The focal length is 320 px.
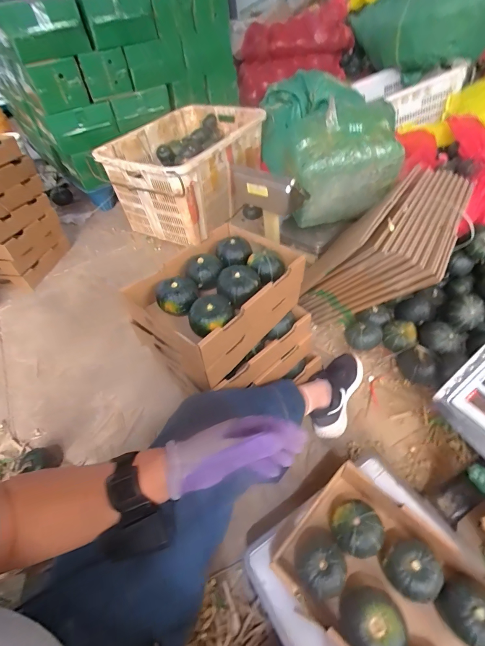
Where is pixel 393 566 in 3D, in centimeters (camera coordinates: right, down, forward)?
(23.3, 37.7, 49.9)

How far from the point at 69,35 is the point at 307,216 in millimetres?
928

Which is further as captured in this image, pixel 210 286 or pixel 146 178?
pixel 146 178

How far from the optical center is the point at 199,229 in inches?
51.41

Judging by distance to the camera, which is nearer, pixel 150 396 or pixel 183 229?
pixel 150 396

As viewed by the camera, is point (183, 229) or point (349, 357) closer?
point (349, 357)

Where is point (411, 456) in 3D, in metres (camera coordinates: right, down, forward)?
(0.387, 0.305, 0.739)

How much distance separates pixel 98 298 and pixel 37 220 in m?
0.396

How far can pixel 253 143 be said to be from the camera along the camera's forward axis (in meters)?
1.417

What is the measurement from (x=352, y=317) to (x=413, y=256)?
0.843 feet

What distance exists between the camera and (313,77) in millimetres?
1534

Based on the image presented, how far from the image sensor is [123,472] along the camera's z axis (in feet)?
1.156

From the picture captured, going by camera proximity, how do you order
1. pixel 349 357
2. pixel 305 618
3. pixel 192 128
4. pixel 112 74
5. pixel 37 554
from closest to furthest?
pixel 37 554
pixel 305 618
pixel 349 357
pixel 112 74
pixel 192 128

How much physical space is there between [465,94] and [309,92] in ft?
2.296

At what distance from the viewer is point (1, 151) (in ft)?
3.418

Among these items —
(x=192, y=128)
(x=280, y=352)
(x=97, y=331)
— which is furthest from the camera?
(x=192, y=128)

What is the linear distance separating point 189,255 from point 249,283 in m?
0.168

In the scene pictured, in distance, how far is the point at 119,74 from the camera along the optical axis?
126.4 centimetres

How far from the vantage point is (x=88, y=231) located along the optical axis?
159.8cm

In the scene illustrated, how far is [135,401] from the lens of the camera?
90.4 centimetres

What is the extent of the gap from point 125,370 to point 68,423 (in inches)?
8.18

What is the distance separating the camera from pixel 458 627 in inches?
17.80

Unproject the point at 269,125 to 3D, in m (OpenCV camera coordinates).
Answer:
(0.128, -0.921, 1.512)
